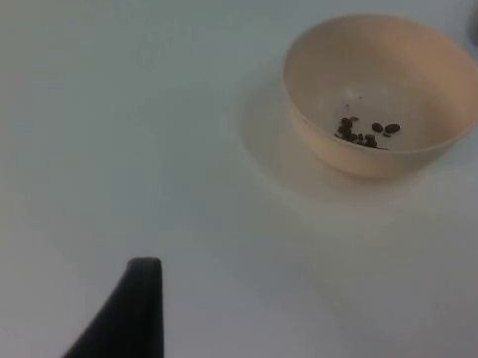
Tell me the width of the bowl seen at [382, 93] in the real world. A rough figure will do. 6 inches
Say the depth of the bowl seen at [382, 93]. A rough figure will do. 21 inches
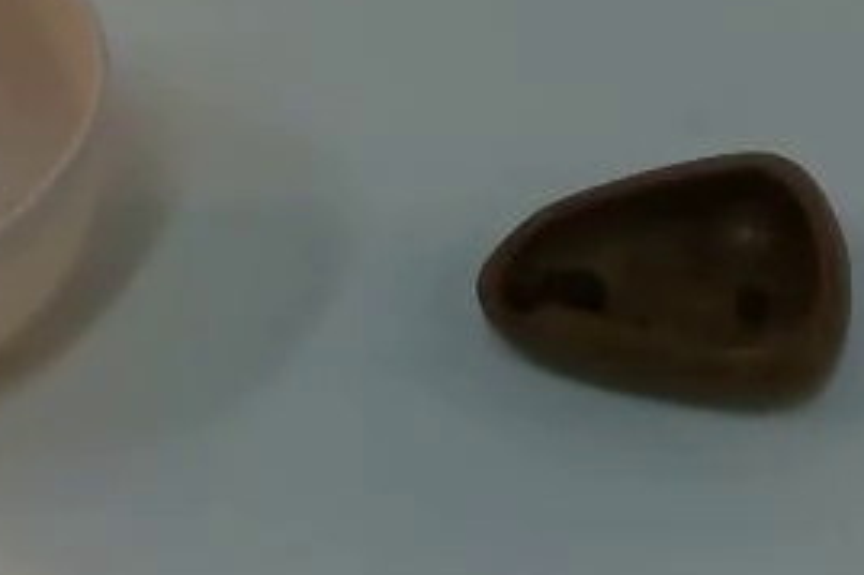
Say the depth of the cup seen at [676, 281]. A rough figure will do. 20 inches
